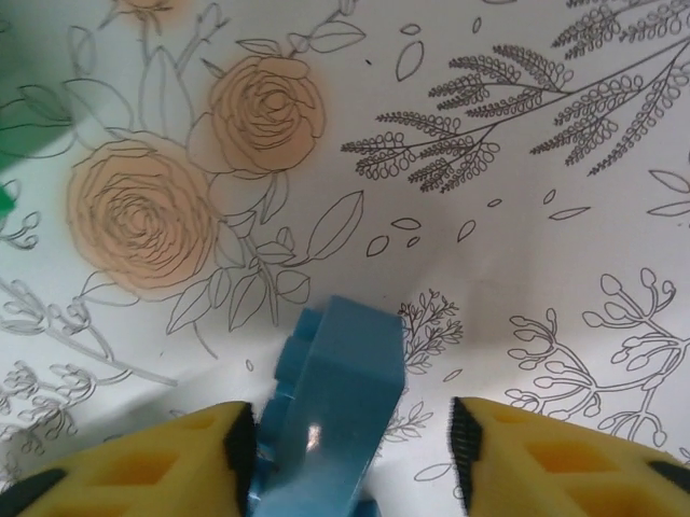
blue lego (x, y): (333, 392)
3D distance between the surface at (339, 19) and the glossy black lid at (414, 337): Not visible
